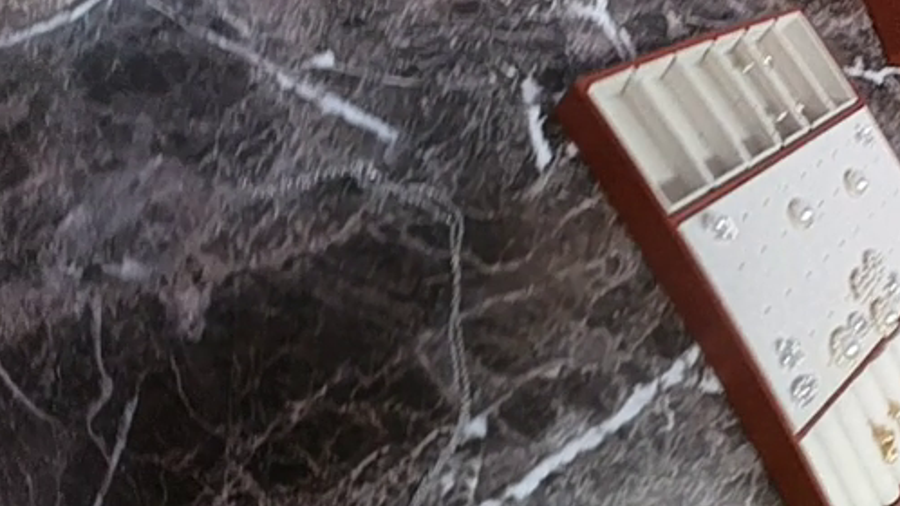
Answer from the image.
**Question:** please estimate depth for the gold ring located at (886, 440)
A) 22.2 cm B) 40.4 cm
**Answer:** A) 22.2 cm

